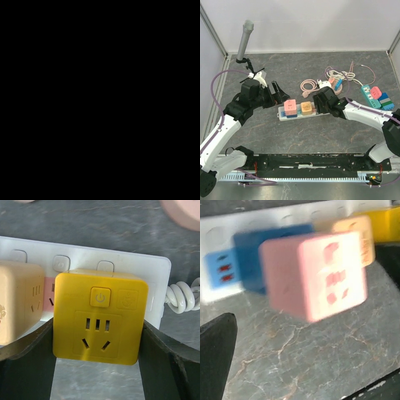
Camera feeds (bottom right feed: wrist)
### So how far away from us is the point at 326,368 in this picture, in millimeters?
418 millimeters

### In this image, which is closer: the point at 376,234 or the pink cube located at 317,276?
The pink cube located at 317,276

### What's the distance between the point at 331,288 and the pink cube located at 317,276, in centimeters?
1.6 centimeters

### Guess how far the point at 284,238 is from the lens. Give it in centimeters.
21.4 centimeters

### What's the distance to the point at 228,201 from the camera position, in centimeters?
30.8 centimeters

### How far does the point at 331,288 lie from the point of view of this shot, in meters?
0.203 meters

